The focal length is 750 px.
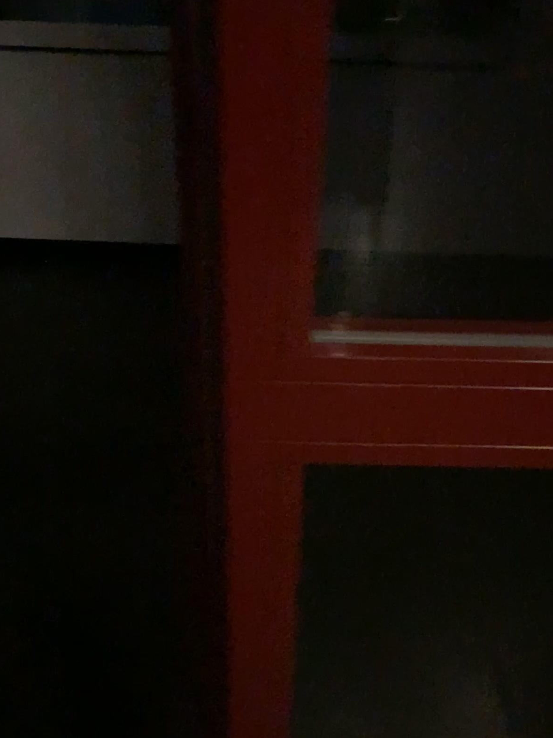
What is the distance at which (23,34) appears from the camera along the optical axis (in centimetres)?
288

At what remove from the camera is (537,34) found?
9.40ft

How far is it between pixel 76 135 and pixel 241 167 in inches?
114

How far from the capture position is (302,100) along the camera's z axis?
407mm

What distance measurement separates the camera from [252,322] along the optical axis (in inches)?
19.0

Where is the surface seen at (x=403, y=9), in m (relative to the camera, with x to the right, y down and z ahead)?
(0.48, -1.34, 2.82)

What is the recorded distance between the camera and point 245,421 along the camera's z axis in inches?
20.6

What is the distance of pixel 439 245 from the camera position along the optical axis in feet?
10.8

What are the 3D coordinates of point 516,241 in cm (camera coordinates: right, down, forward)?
(106, -56, 329)

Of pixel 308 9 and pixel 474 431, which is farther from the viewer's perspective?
pixel 474 431

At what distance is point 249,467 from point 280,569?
11cm

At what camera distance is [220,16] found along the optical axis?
40cm

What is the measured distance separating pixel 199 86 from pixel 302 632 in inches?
56.8

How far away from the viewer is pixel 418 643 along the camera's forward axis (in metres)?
1.63

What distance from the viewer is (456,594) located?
1750 millimetres

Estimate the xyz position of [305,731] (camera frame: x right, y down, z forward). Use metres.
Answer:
(0.06, 0.71, 1.44)

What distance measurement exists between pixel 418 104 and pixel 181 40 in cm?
275

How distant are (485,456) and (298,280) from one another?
20 centimetres

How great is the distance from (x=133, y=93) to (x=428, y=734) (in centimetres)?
252

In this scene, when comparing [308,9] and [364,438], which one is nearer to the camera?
[308,9]
